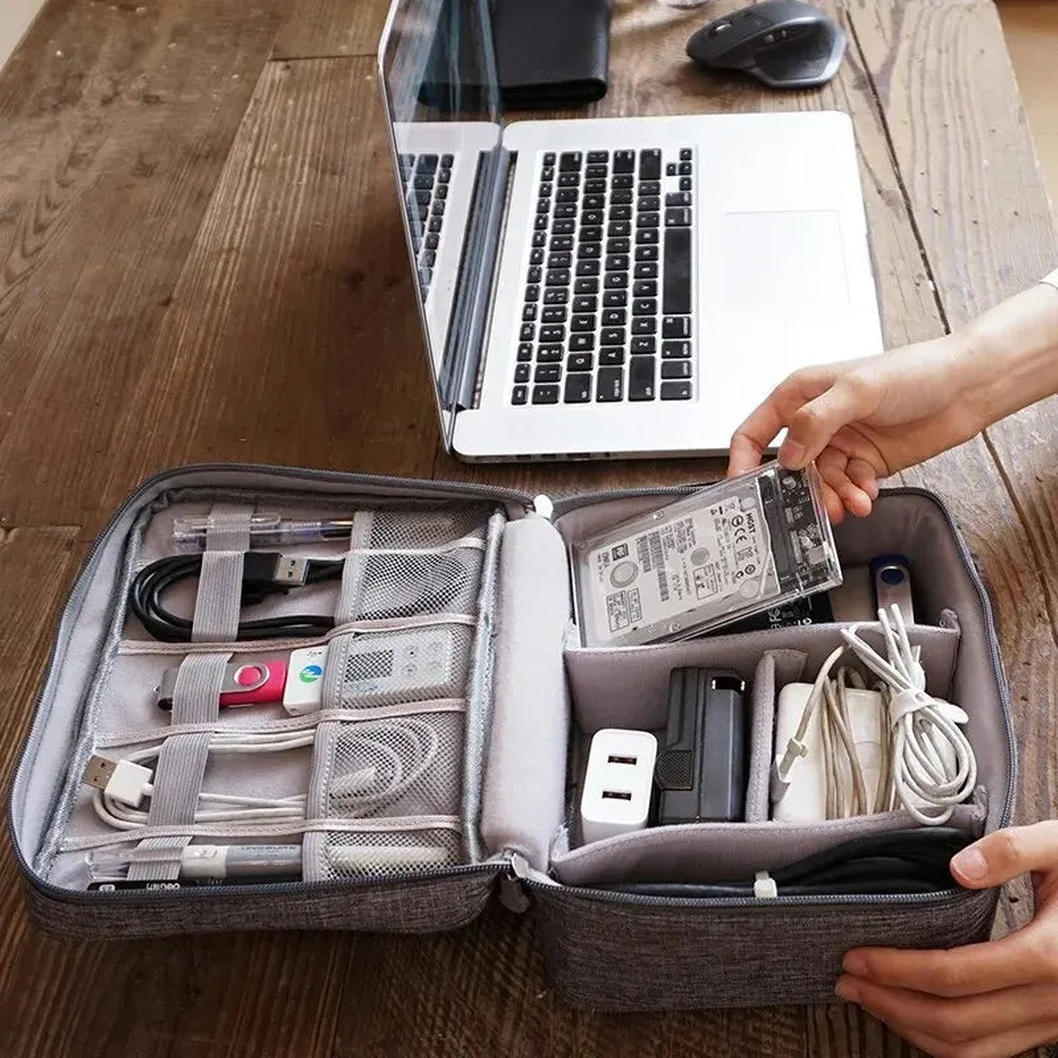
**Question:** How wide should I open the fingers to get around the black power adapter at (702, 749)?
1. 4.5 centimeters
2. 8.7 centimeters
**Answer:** 1.

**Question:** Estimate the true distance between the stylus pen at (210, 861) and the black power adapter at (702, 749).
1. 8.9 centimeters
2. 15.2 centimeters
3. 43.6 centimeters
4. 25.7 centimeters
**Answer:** 4.

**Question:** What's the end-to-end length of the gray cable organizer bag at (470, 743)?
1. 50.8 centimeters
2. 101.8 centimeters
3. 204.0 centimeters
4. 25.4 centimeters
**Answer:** 1.

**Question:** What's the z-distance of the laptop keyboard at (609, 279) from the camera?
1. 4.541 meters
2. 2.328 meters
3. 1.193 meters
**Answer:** 3.

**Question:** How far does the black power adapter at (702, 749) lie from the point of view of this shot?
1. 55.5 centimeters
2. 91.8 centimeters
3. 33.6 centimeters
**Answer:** 2.

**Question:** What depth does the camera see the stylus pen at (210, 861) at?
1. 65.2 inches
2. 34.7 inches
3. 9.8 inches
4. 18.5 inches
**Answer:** 2.

